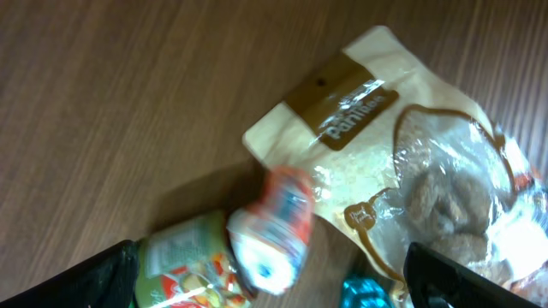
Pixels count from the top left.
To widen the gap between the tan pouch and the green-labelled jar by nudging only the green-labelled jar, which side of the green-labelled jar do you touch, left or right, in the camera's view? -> right
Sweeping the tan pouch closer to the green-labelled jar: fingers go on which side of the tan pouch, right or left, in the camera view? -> right
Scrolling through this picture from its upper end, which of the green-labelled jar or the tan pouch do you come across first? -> the tan pouch
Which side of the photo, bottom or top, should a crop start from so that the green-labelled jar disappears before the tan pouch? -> bottom
